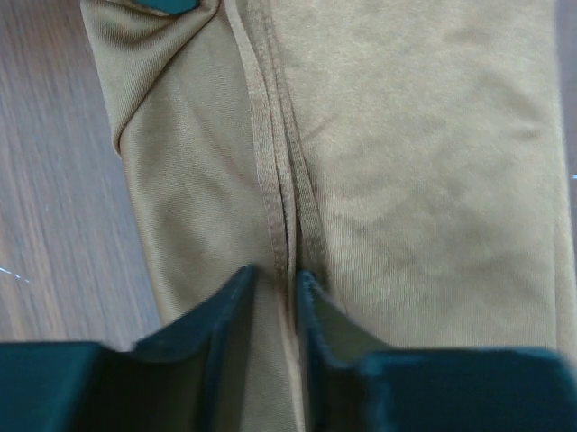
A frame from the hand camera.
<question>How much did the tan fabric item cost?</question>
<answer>Can't tell from the photo</answer>
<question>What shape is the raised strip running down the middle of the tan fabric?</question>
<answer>Long and narrow</answer>
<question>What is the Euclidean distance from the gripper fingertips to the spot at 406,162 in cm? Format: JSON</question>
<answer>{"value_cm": 7}</answer>
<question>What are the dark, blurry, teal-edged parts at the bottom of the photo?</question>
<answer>The gripper's fingers</answer>
